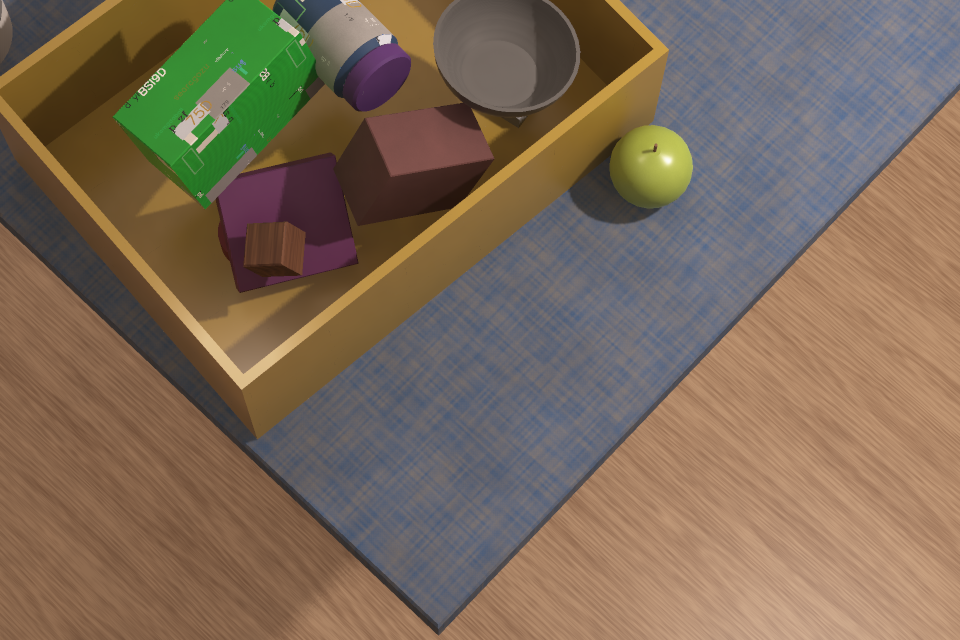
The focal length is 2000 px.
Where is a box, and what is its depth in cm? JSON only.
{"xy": [412, 163], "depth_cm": 142.6}
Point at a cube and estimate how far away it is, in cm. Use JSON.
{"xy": [274, 249], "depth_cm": 144.0}
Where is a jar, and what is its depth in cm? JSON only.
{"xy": [349, 49], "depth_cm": 143.1}
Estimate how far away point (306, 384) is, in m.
1.463
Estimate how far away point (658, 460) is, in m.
2.445
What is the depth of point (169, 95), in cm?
141.0
